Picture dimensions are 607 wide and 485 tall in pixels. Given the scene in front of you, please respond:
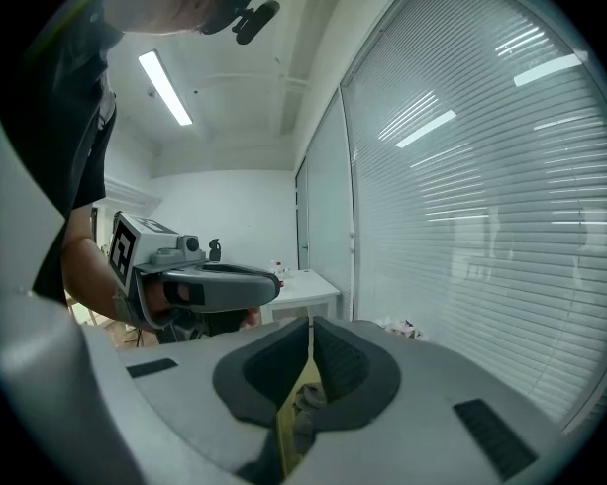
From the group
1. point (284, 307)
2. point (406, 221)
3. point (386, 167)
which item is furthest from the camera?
point (284, 307)

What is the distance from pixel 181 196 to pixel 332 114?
9.731 feet

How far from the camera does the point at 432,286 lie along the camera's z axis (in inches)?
15.73

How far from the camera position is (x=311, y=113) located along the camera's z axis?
153.0 centimetres

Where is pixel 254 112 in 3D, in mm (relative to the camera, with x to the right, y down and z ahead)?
(-899, -2363, 2156)

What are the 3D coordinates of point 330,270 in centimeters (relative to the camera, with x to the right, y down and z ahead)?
(23.6, 25.1, 129.9)

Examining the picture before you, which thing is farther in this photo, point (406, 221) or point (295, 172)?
point (295, 172)

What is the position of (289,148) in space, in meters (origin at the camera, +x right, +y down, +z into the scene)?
(-0.295, -1.928, 2.791)

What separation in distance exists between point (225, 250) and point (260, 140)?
2327 millimetres

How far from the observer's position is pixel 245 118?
2253 mm

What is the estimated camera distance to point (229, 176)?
2589 mm

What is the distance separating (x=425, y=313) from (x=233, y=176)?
10.520 ft

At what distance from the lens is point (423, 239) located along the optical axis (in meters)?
0.440

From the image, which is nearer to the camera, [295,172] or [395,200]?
[395,200]

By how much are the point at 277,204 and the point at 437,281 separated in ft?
8.943

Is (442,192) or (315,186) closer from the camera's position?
(442,192)

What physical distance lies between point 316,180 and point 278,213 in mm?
1370

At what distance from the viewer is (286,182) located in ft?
9.210

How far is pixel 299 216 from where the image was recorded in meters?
2.607

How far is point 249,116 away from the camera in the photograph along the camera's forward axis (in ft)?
7.293

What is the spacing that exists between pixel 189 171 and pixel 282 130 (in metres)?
2.080

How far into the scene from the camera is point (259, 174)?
2.702 meters

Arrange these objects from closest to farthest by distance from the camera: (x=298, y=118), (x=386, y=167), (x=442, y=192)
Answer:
(x=442, y=192) < (x=386, y=167) < (x=298, y=118)
